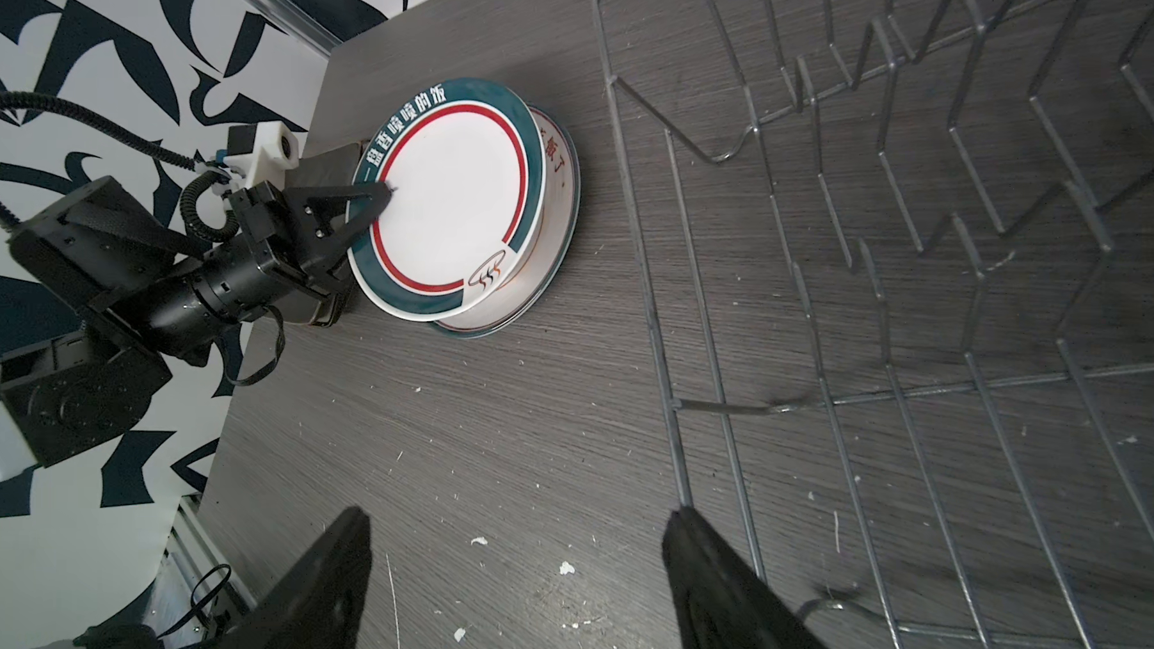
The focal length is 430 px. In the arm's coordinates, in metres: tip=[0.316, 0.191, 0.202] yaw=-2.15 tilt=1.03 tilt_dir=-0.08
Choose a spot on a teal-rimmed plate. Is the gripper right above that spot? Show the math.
Teal-rimmed plate: pixel (459, 193)
Where the gripper would land: (732, 490)
Error right in the picture ≈ -0.147 m
Error up in the picture ≈ 0.197 m
Picture right, in the arm's axes = (cos(yaw), sin(yaw)) = (cos(-2.15), sin(-2.15)) = (-0.547, -0.837)
Picture up, in the arm's axes = (-sin(yaw), cos(yaw)) = (0.837, -0.547)
Move = error right × picture right + error up × picture up = -0.147 × (-0.547, -0.837) + 0.197 × (0.837, -0.547) = (0.245, 0.015) m
Target = tip + move = (0.316, 0.191) + (0.245, 0.015) = (0.561, 0.206) m
Distance to move = √(0.245² + 0.015²) = 0.245 m
Lined up (within 0.02 m)? 0.245 ≥ 0.02, so no
